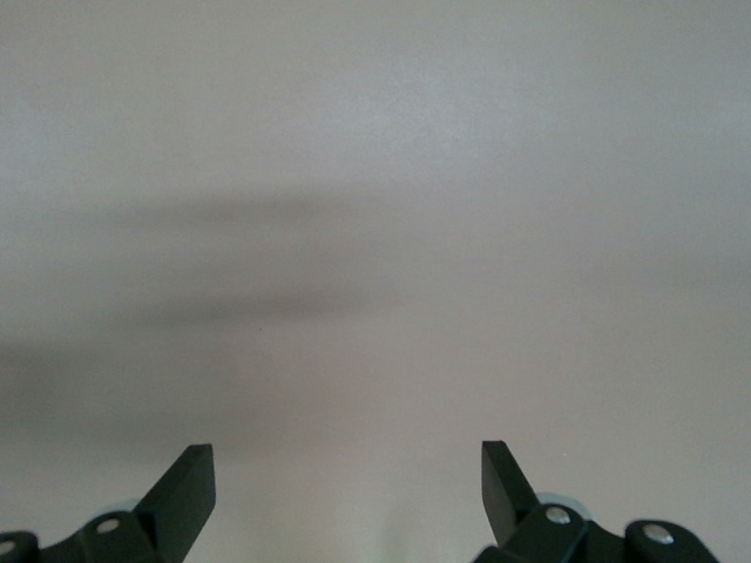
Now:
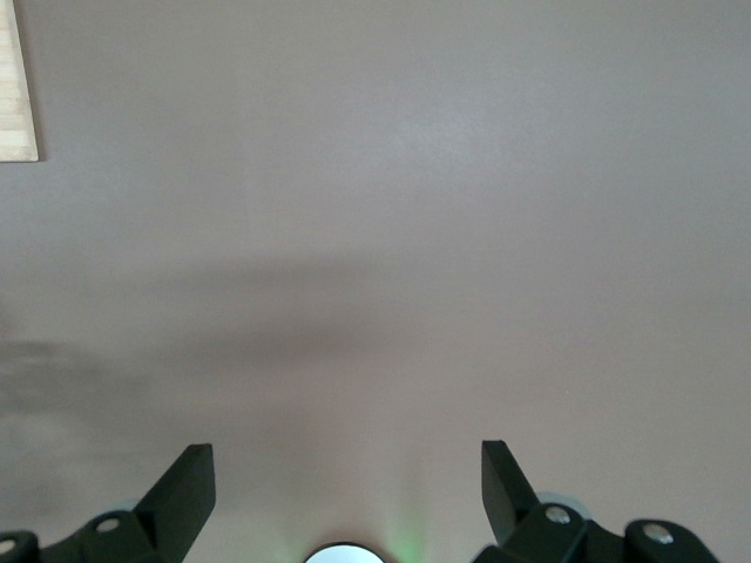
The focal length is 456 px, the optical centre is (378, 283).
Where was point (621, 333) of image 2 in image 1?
[625, 395]
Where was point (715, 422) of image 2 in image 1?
[716, 484]
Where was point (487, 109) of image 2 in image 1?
[490, 147]
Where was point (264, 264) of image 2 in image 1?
[223, 321]
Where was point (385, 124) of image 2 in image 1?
[368, 162]
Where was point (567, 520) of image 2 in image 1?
on the gripper
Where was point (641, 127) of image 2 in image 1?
[664, 172]
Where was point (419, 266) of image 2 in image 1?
[405, 325]
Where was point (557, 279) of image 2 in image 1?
[560, 339]
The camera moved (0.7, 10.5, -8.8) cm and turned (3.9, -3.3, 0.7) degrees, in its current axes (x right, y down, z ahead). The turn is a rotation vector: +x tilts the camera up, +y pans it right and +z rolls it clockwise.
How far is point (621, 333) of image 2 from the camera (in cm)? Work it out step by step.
In image 1: (625, 395)
Lens distortion: small
Without the rotation = (625, 395) rotated by (-3.9, 3.3, -0.7) degrees = (667, 430)
Disparity in y = 430 - 333 = 97 px
Pixels from centre = 430 - 283 = 147 px
Depth = (focal length * move down - pixels from centre * move ahead) / disparity = (456 * 10.5 - 147 * (-8.8)) / 97 = (4788 - (-1293.6)) / 97 = 6081.6 / 97 = 62.7 cm
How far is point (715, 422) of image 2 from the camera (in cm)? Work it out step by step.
In image 1: (716, 484)
Lens distortion: small
Without the rotation = (716, 484) rotated by (-3.9, 3.3, -0.7) degrees = (774, 528)
Disparity in y = 528 - 422 = 106 px
Pixels from centre = 528 - 283 = 245 px
Depth = (focal length * move down - pixels from centre * move ahead) / disparity = (456 * 10.5 - 245 * (-8.8)) / 106 = (4788 - (-2156)) / 106 = 6944 / 106 = 65.5 cm
